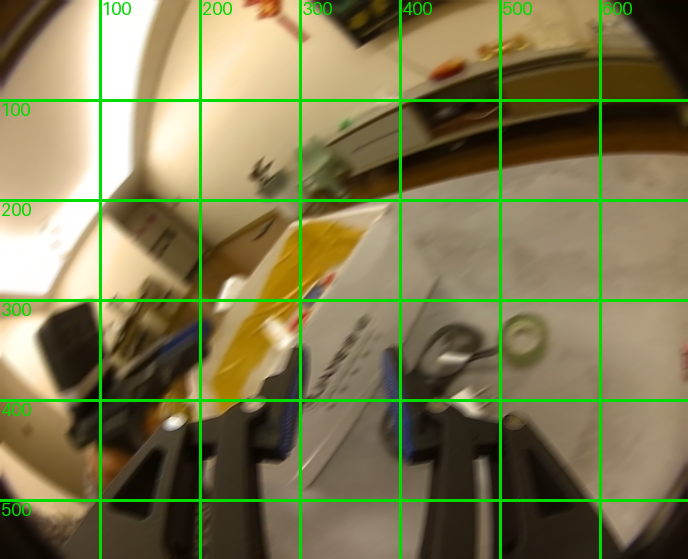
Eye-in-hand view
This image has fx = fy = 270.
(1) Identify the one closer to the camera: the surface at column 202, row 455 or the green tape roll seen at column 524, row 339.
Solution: The surface at column 202, row 455
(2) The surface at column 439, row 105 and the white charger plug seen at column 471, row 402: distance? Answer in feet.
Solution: Approx. 5.6 feet
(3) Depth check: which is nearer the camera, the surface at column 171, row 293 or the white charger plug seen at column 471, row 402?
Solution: The white charger plug seen at column 471, row 402
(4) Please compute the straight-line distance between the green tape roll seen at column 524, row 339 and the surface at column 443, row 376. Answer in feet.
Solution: Approx. 0.3 feet
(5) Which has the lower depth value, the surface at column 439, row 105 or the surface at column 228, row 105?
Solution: The surface at column 439, row 105
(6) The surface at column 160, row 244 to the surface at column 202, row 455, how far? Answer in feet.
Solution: Approx. 19.9 feet
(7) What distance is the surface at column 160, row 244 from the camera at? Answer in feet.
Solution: Approx. 15.4 feet
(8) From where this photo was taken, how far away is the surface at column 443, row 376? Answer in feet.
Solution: Approx. 0.8 feet
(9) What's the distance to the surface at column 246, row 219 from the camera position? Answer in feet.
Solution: Approx. 11.7 feet
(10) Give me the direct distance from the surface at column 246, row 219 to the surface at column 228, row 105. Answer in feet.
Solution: Approx. 6.1 feet
